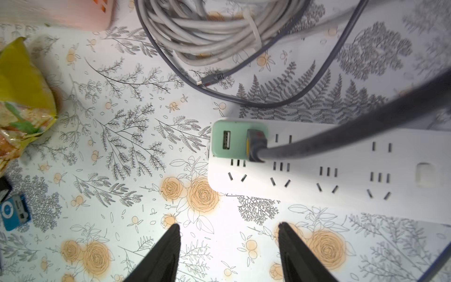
- Which way to the loose small plug at (209, 80) from the tool tip, left or right?
- From what I can see, left.
- gripper to the power strip at (342, 175): go left or go right?
- The answer is right.
- Tell me the along-axis distance from the gripper's tips to the loose small plug at (209, 80).
- 13.3 cm from the fingertips.
- How much lateral travel brings the tool tip in line with the green charger at (234, 141)?
- 0.5 cm right to line up with the green charger at (234, 141).
- If I want the jaws centered on the loose small plug at (209, 80) vertically in the wrist view, how far up or down do I go?
- 6.6 cm up in the tool frame.
- Depth to the green charger at (234, 141), please.
- Estimated at 15.1 cm.
